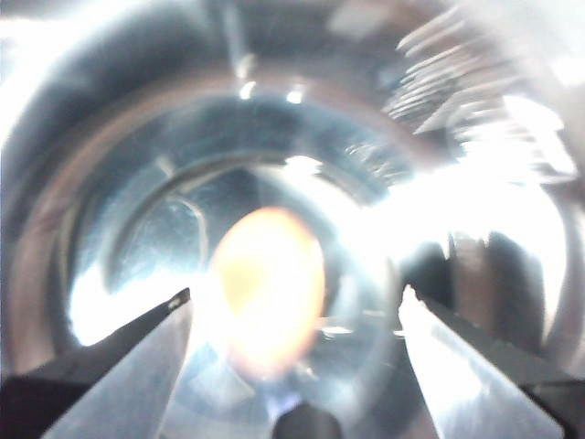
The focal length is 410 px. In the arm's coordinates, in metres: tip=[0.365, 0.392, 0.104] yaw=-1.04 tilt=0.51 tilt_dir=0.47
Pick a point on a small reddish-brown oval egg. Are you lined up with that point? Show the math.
Small reddish-brown oval egg: pixel (267, 288)
Going straight down, the gripper lands at: (293, 289)
Error right in the picture ≈ -0.013 m
Error up in the picture ≈ 0.000 m
Picture right, in the arm's axes = (cos(yaw), sin(yaw)) = (cos(-1.04), sin(-1.04)) = (0.506, -0.862)
Picture up, in the arm's axes = (-sin(yaw), cos(yaw)) = (0.862, 0.506)
Move = error right * picture right + error up * picture up = -0.013 * (0.506, -0.862) + 0.000 * (0.862, 0.506) = (-0.007, 0.011) m
Goal = tip + move = (0.365, 0.392) + (-0.007, 0.011) = (0.358, 0.403) m
Length of the move = sqrt((-0.007)^2 + 0.011^2) = 0.013 m
Lined up (within 0.02 m)? 0.013 < 0.02, so yes
